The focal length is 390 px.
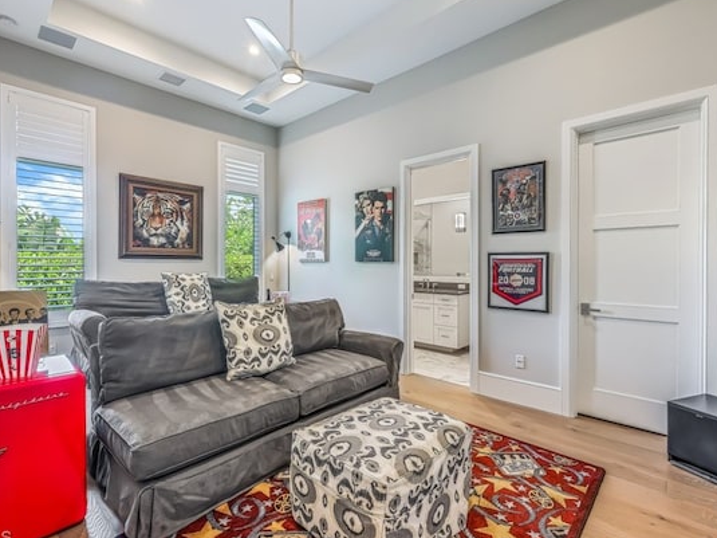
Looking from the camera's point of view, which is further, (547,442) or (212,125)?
(212,125)

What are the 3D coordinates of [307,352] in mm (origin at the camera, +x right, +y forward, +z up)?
(-408, 3060, -659)

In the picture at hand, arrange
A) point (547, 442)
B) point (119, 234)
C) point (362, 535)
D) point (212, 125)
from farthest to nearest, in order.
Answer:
point (212, 125) → point (119, 234) → point (547, 442) → point (362, 535)

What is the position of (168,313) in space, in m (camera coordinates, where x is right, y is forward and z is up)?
(-1.96, 3.92, -0.45)

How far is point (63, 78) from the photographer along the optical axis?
12.6ft

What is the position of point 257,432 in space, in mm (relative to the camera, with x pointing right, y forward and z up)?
(-543, 2066, -879)

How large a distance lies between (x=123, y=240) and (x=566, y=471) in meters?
4.60

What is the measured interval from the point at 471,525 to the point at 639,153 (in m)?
2.80

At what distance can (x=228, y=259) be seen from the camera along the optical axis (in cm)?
528

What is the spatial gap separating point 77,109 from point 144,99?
73cm

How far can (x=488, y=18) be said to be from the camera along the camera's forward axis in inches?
130

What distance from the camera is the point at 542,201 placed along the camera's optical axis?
3258 millimetres

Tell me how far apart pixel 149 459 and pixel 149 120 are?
417 cm

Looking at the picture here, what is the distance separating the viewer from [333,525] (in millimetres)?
1595

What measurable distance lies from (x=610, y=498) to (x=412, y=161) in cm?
325

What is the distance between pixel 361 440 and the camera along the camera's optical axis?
171 cm

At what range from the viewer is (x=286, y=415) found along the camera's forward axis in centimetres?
221

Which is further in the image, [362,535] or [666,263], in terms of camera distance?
[666,263]

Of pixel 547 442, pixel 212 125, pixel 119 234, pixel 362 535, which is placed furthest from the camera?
pixel 212 125

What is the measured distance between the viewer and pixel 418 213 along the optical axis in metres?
6.48

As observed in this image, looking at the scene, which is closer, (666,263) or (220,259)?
(666,263)

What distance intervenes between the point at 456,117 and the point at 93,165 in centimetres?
383

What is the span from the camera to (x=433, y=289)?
5516 millimetres
